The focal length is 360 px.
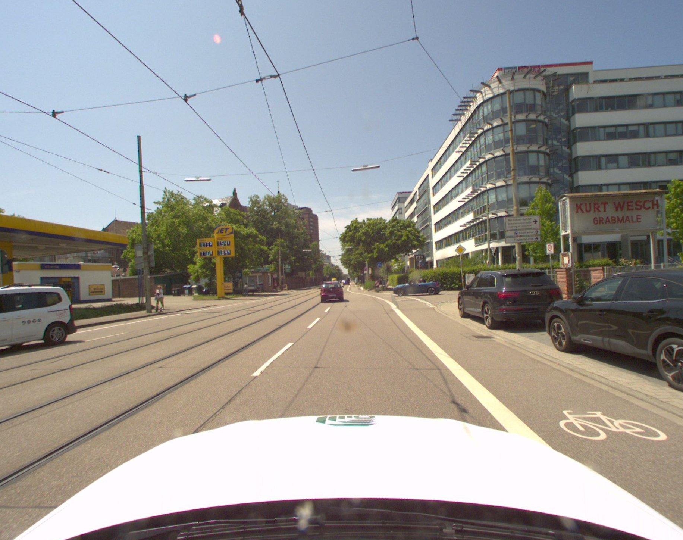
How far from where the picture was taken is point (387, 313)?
16.5m

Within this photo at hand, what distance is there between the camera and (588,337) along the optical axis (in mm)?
6332

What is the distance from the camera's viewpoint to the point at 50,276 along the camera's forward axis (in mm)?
38663

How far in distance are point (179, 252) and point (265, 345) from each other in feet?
189

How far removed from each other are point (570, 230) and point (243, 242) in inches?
1520

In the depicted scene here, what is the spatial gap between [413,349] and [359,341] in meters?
1.59

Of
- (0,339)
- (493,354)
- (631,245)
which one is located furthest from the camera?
(631,245)

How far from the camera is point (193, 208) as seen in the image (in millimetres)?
66232

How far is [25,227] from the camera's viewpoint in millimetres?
19932

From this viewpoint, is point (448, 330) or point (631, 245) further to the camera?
point (631, 245)

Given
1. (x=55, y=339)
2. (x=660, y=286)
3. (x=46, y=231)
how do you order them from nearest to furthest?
1. (x=660, y=286)
2. (x=55, y=339)
3. (x=46, y=231)

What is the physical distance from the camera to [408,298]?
2605 cm

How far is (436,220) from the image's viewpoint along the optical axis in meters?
60.6

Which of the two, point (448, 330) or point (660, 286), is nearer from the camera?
point (660, 286)

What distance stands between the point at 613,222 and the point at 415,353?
13487mm

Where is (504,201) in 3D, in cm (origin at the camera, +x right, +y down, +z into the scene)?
(1902, -786, 4245)

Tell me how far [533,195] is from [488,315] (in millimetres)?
30433

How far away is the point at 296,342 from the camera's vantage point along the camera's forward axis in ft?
30.1

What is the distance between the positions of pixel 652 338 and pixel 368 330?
288 inches

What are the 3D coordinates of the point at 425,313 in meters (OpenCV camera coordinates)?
(3.73, 1.90, 16.00)

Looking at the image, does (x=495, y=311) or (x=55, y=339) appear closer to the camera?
(x=495, y=311)

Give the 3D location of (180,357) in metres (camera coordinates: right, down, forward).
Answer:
(-3.54, 1.91, 7.94)

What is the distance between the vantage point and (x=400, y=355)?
7366mm
